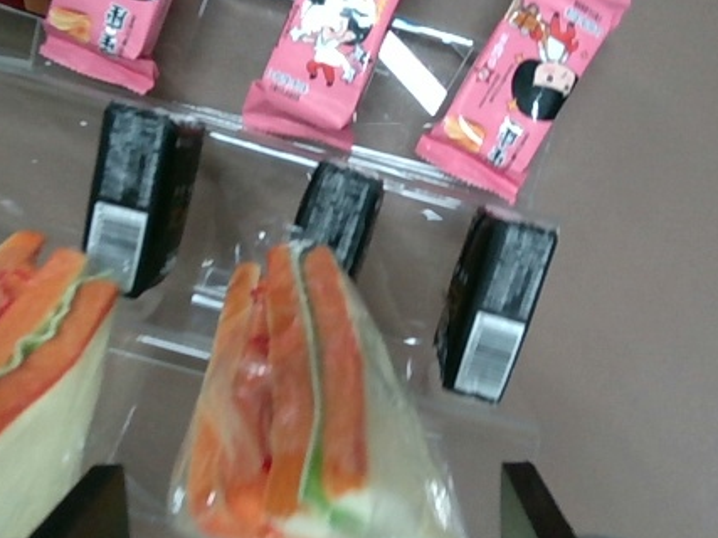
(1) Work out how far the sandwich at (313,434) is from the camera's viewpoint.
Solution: around 15.4 cm
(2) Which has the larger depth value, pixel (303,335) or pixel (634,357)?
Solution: pixel (634,357)
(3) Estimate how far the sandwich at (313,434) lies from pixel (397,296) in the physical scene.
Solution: around 24.8 cm
